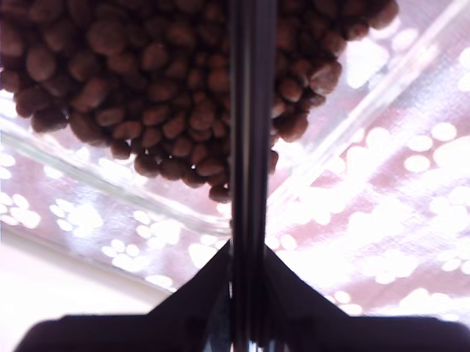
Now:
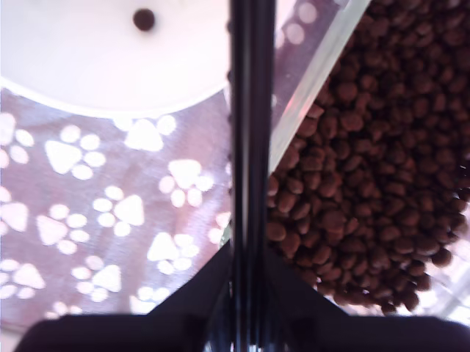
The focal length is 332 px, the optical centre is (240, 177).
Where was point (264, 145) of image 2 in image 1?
moved
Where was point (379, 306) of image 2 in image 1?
[211, 188]
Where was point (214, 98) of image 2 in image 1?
out of view
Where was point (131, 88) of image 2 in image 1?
out of view
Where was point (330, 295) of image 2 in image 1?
[132, 162]
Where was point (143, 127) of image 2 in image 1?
out of view
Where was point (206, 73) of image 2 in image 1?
out of view
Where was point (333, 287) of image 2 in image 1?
[136, 151]
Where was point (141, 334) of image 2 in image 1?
on the gripper
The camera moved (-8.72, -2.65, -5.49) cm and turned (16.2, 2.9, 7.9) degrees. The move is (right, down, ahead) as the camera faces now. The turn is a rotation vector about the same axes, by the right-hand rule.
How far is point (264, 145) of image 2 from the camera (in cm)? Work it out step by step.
In image 1: it moved, so can't triangulate
Depth by eye ≈ 7.3 cm
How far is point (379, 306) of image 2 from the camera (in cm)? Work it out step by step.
In image 1: (211, 188)
Lens distortion: small
Corrected for the turn = (211, 188) rotated by (-16.2, -2.9, -7.9) degrees = (201, 291)
Parallax in x = 201 - 379 = -178 px
Pixels from centre = 201 - 240 = -39 px
Depth = (focal length · move right - pixels from centre · move ahead) / parallax = (332 · (-8.72) - (-39) · (-5.49)) / (-178) = (-2895.04 - 214.11) / (-178) = -3109.15 / (-178) = 17.5 cm
